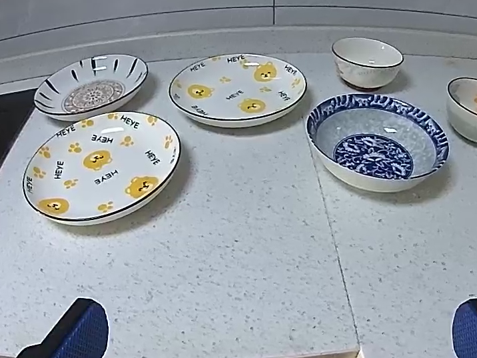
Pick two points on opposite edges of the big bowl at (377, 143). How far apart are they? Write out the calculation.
Actual size ≈ 18.9 cm
Edges: (310, 143), (448, 143)
Size in pixels = 448 - 310 = 138 px
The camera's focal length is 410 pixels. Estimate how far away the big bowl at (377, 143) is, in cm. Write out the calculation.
Depth = focal length * actual size / size in pixels = 410 * 18.9 / 138 = 56.2 cm
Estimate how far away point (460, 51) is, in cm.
83.8
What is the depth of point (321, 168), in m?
0.536
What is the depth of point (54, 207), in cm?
45.5
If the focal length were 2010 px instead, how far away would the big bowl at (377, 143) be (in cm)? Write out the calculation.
Depth = focal length * actual size / size in pixels = 2010 * 18.9 / 138 = 275.3 cm
